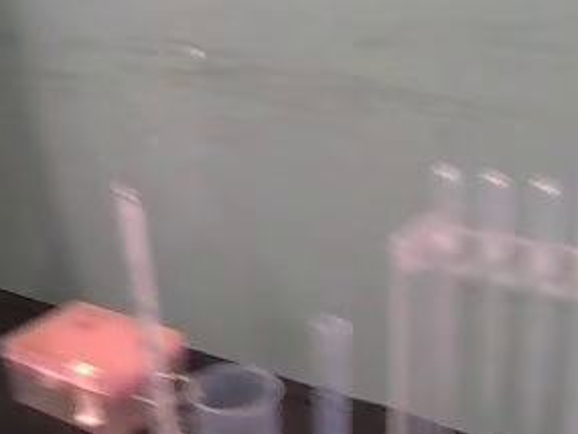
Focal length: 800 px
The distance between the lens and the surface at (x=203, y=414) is 478 mm.
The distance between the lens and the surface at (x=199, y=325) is 1077 mm.
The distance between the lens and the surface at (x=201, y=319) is 1069 mm.
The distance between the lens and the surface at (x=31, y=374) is 583 mm.
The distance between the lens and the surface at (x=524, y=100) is 726 mm.
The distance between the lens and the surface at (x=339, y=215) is 881 mm.
